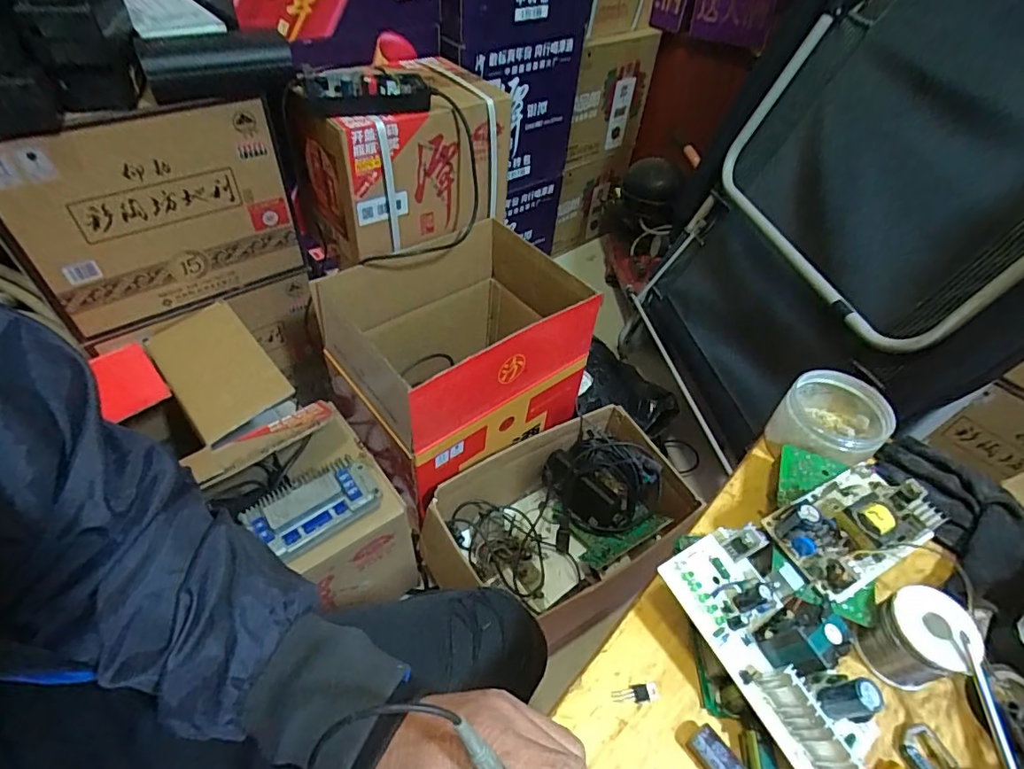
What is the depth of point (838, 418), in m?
0.444
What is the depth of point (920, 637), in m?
0.333
